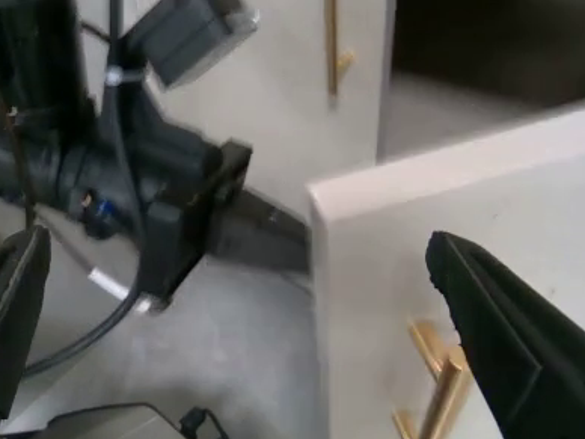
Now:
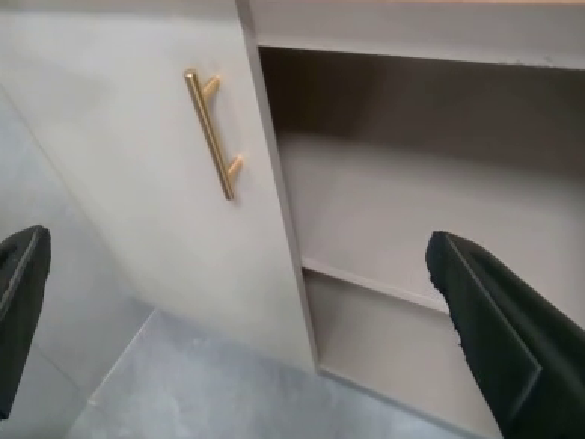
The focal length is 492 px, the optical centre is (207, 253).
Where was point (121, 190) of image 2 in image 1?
[214, 91]
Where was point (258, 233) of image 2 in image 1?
[347, 145]
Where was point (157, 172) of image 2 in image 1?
[258, 68]
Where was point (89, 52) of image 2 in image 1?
out of view
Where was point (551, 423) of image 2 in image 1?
on the gripper
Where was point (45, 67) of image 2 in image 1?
out of view
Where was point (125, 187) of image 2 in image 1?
[220, 88]
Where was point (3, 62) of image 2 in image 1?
out of view
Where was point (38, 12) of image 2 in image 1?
out of view
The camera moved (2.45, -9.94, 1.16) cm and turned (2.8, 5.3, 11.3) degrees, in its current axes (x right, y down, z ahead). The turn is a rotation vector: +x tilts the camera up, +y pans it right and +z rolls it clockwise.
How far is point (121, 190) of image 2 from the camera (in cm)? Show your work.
Same point in image 1: (214, 91)
Lens distortion: small
Corrected for the turn = (214, 91) rotated by (-2.8, -5.3, -11.3) degrees = (140, 122)
Disparity in y = 122 - 190 = -68 px
Pixels from centre = 122 - 253 = -131 px
Depth = (focal length · move down - pixels from centre · move ahead) / disparity = (492 · (-9.94) - (-131) · 1.16) / (-68) = (-4890.48 - (-151.96)) / (-68) = -4738.52 / (-68) = 69.7 cm
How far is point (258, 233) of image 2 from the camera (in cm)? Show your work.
Same point in image 1: (347, 145)
Lens distortion: small
Corrected for the turn = (347, 145) rotated by (-2.8, -5.3, -11.3) degrees = (277, 152)
Disparity in y = 152 - 233 = -81 px
Pixels from centre = 152 - 253 = -101 px
Depth = (focal length · move down - pixels from centre · move ahead) / disparity = (492 · (-9.94) - (-101) · 1.16) / (-81) = (-4890.48 - (-117.16)) / (-81) = -4773.32 / (-81) = 58.9 cm
